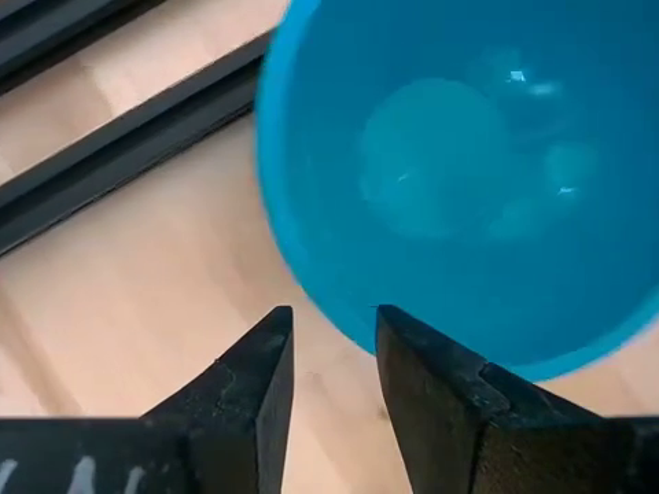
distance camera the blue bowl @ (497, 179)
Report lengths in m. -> Approximately 0.20 metres.
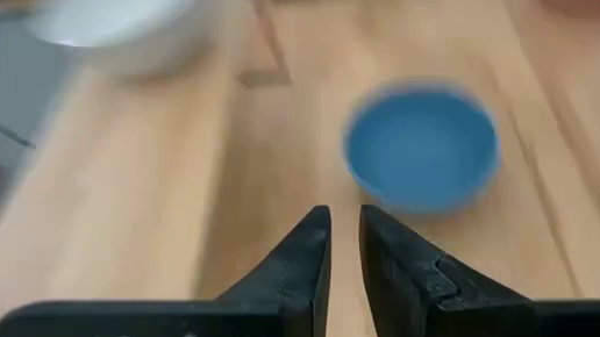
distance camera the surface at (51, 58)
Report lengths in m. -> Approximately 2.23 metres.
